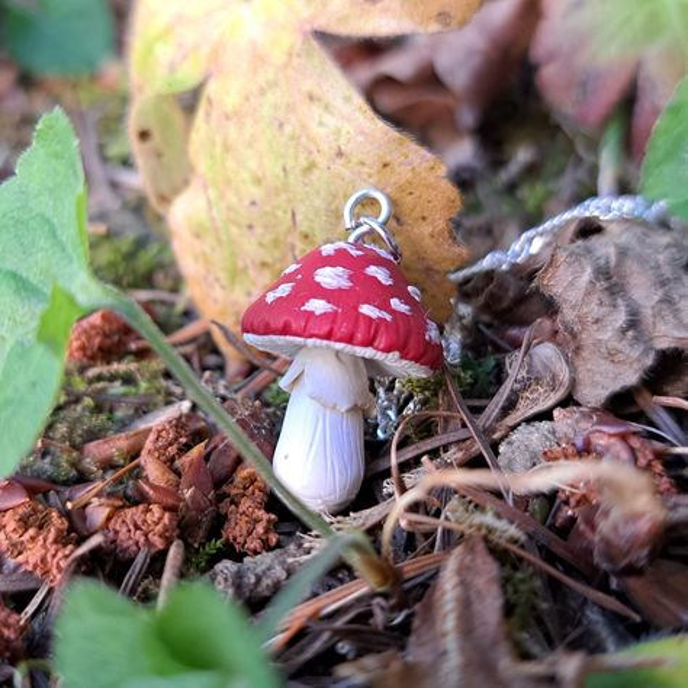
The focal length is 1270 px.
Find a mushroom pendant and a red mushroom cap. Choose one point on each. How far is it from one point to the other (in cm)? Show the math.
Mushroom pendant: pixel (340, 351), depth ≈ 12.5 cm
Red mushroom cap: pixel (347, 311), depth ≈ 11.7 cm
Gap in the image plane ≈ 0.4 cm
Depth gap = 12.5 − 11.7 = 0.8 cm
Straight-line distance = √(gap in the image plane² + depth gap²) = √(0.4² + 0.8²) = 0.9 cm
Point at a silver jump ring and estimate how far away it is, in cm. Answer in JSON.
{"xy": [376, 230], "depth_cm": 13.3}
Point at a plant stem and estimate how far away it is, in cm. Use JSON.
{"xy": [238, 437], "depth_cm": 10.7}
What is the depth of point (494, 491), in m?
0.119
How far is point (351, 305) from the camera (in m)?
0.118
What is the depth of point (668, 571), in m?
0.109
